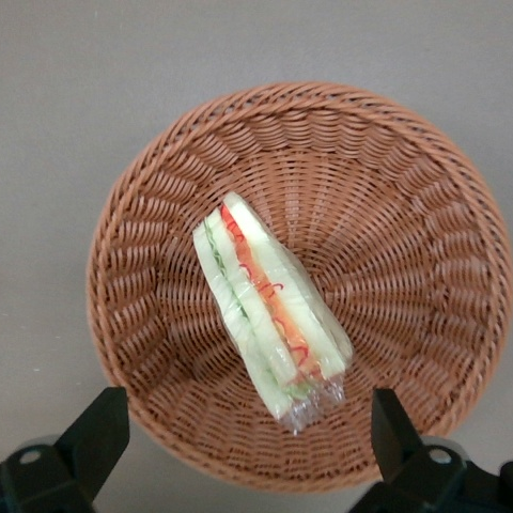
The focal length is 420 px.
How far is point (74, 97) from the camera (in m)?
0.31
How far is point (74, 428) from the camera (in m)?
0.12
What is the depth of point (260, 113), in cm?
25.8
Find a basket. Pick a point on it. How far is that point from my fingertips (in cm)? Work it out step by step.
Where the fingertips would meet: at (253, 394), depth ≈ 16.3 cm
Basket: at (389, 216), depth ≈ 31.4 cm
Forward = object depth - fingertip depth = 31.4 - 16.3 = 15.1 cm
Right of the fingertips ≈ 9.2 cm
Down from the fingertips ≈ -8.7 cm
Straight-line distance = √(forward² + right² + down²) = √(15.1² + 9.2² + (-8.7)²) = 19.7 cm
